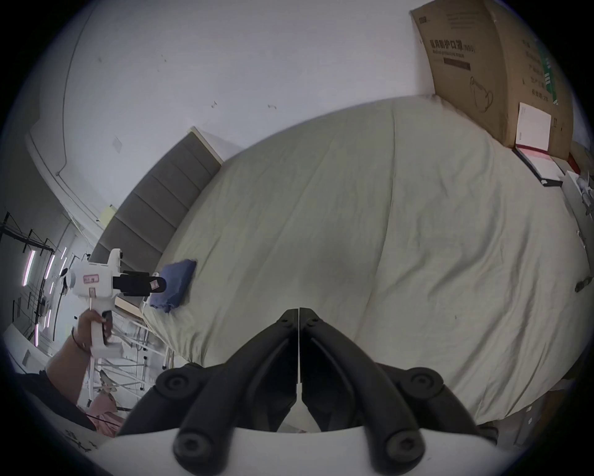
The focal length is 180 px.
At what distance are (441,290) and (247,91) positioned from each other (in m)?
1.20

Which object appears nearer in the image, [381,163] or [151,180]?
[381,163]

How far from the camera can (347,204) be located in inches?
14.04

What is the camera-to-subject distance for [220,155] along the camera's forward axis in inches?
47.03

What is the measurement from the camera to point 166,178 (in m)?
0.82

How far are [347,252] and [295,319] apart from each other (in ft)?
0.73

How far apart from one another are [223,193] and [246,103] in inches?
24.37

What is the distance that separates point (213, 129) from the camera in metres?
1.01

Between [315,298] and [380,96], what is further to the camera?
[380,96]

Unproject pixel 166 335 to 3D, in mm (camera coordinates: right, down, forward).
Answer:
(-403, 301, 389)

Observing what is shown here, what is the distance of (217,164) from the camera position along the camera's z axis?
117.2cm

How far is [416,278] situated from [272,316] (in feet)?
0.80

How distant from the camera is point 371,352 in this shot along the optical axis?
0.19 metres

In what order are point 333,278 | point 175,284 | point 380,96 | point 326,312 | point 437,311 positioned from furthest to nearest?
point 380,96 → point 175,284 → point 333,278 → point 326,312 → point 437,311

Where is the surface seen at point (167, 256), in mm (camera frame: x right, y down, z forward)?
(-644, 91, 720)

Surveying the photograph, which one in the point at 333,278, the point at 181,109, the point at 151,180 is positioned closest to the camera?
the point at 333,278

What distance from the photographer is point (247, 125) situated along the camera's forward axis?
970 millimetres

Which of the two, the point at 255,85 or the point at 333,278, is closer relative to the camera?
the point at 333,278

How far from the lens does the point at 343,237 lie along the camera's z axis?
317mm

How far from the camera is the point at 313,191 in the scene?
0.43 metres

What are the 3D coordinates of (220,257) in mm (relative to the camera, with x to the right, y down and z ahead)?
(-215, 54, 466)

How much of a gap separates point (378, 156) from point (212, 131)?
116.6 centimetres

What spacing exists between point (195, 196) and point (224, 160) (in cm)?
41.9
